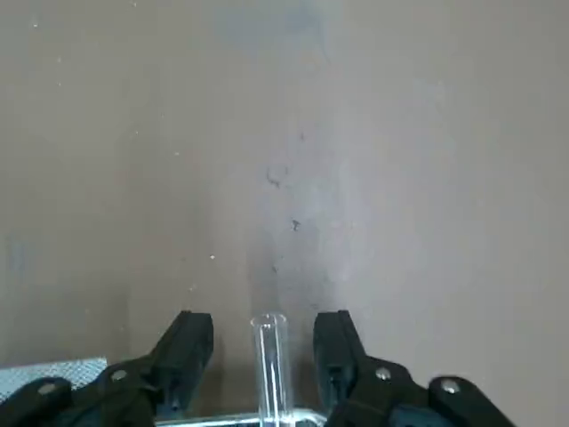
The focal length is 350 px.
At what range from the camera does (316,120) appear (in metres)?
0.24

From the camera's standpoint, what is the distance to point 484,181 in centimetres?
22.7

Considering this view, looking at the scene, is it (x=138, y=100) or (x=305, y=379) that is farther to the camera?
(x=138, y=100)

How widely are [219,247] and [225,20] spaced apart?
0.17 meters

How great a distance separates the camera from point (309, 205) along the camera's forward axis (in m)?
0.23

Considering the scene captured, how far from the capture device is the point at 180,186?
23.4 centimetres

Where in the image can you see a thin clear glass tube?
(270, 360)

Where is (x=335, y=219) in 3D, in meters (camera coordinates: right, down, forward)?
(0.032, 0.001, 0.226)

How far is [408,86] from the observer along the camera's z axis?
0.796ft

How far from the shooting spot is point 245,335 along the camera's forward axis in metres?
0.21

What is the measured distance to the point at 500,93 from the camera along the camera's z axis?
0.785ft

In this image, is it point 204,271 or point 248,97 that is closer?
point 204,271

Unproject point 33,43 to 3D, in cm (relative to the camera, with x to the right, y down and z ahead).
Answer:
(-19.4, -13.3, 26.1)

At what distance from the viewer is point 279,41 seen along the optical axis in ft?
0.83

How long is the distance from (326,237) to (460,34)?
18.1 cm

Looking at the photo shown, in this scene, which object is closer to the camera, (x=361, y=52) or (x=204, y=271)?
(x=204, y=271)

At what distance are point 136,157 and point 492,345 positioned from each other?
0.26 meters

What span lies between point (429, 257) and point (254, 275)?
112 mm
